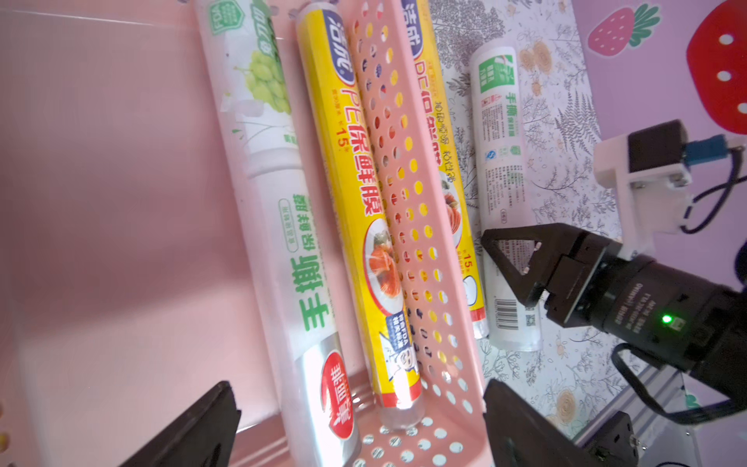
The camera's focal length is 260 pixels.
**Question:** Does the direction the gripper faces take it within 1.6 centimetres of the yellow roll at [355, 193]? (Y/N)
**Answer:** N

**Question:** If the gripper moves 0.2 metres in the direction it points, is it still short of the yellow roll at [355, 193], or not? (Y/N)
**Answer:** N

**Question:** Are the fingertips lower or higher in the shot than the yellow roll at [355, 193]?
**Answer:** lower

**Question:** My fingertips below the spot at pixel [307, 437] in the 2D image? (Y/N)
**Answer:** N

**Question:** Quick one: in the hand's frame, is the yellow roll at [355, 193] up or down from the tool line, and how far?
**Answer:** 2.9 centimetres up

